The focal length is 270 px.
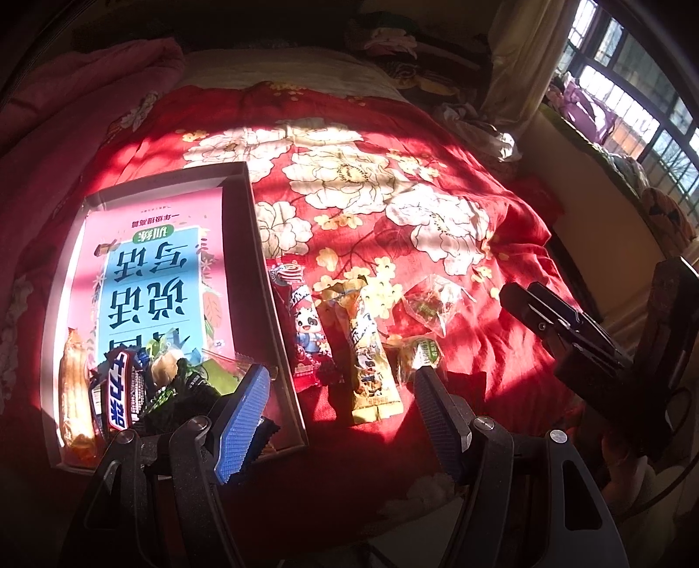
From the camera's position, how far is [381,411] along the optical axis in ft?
0.615

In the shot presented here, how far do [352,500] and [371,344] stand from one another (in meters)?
0.122

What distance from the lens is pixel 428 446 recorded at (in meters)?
0.185

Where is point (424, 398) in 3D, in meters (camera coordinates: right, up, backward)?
(0.031, -0.038, -0.097)

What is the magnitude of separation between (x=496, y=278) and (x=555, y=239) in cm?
139.8

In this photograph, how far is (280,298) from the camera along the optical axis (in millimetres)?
210

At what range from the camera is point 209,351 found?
6.94 inches

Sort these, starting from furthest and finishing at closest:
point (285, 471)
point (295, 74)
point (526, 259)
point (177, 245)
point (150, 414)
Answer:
point (295, 74) > point (526, 259) > point (177, 245) > point (285, 471) > point (150, 414)

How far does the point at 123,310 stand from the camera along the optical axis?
0.180 meters

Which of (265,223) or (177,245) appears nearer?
(177,245)

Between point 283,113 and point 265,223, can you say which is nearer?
point 265,223

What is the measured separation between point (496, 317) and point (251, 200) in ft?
0.925

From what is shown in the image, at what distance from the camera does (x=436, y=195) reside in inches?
12.40

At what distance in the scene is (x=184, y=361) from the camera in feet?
0.435

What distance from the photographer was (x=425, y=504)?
0.164 meters

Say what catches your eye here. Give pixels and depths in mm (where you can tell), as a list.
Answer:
- clear-wrapped sweet (430, 306)
- shallow grey box (257, 262)
- green-label cake (422, 356): 206 mm
- red panda stick (305, 323): 193 mm
- orange packet (74, 393)
- yellow stick (369, 350): 204 mm

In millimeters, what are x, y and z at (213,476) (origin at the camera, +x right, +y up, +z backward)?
(-36, -49, -57)

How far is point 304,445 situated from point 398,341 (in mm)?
115
